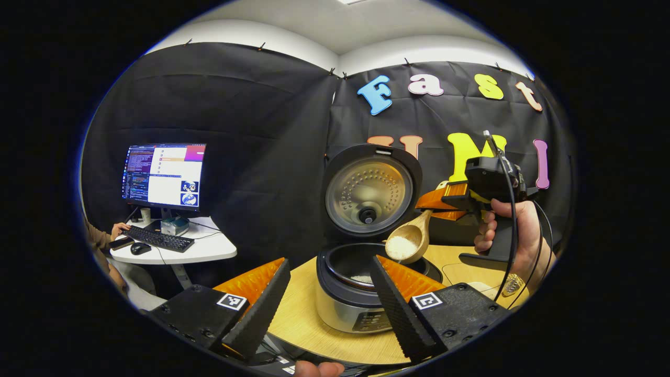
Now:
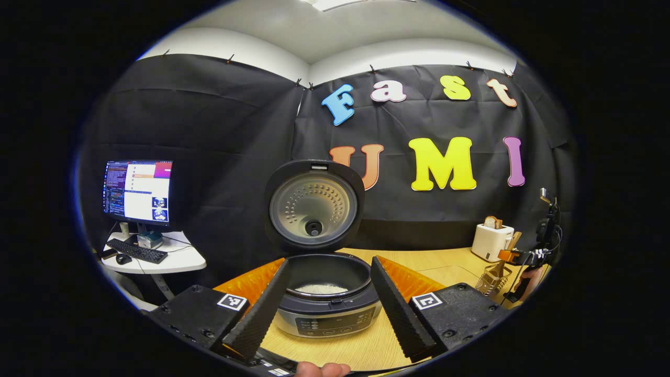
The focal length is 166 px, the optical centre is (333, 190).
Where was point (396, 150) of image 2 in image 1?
[435, 143]
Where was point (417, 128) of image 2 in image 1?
[456, 123]
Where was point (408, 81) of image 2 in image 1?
[444, 76]
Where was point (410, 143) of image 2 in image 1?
[449, 137]
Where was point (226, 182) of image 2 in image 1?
[260, 168]
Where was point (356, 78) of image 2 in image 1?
[391, 70]
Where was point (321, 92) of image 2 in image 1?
[355, 82]
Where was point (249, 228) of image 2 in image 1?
[282, 215]
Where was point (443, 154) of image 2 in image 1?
[480, 150]
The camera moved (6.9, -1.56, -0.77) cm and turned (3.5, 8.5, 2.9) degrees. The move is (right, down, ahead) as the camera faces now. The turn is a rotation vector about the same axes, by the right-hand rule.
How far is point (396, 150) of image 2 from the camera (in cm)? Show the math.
Match in image 1: (435, 143)
Lens distortion: too large to triangulate
Estimated depth ≈ 76.6 cm
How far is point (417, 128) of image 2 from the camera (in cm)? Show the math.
Match in image 1: (456, 123)
Lens distortion: too large to triangulate
Estimated depth ≈ 69.9 cm
